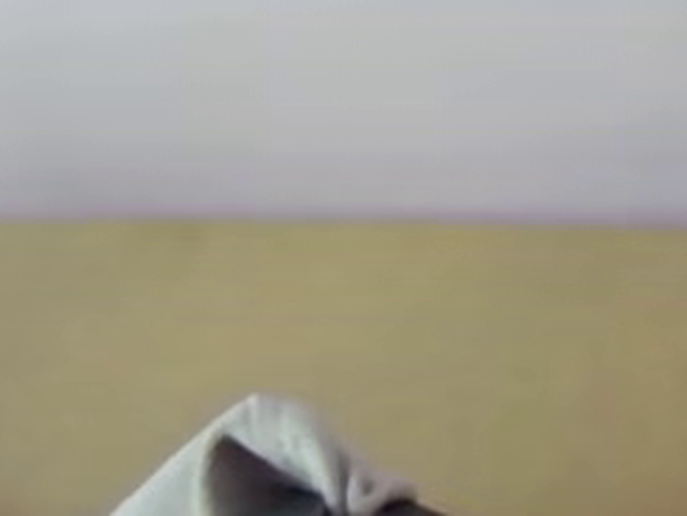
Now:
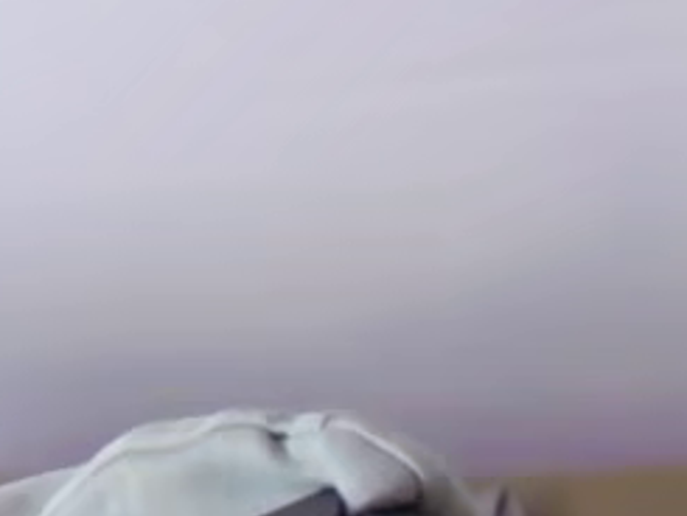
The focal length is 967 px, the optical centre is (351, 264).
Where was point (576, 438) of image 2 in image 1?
out of view
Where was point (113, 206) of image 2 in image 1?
out of view
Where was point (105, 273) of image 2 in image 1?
out of view
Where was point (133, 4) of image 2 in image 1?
out of view
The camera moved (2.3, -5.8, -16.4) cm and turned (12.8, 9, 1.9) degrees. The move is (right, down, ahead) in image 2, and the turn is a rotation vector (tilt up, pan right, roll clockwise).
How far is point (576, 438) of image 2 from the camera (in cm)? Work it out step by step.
Same point in image 1: out of view, so can't triangulate
Estimated depth ≈ 56.1 cm
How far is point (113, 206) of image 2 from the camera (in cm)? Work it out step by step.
Same point in image 1: out of view, so can't triangulate
Estimated depth ≈ 52.3 cm
